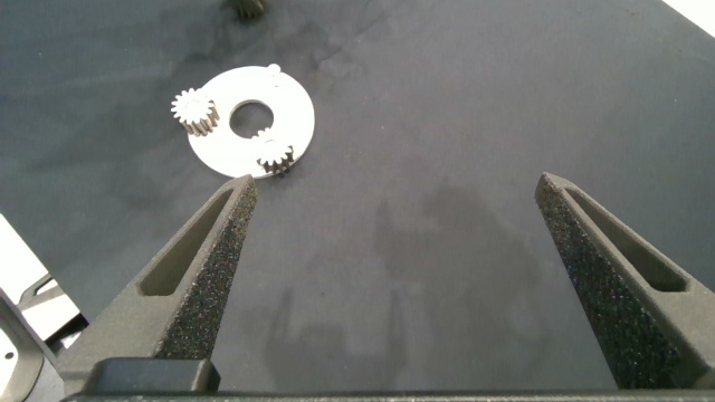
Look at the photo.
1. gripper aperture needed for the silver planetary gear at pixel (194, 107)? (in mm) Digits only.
48
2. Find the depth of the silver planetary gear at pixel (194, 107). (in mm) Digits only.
382
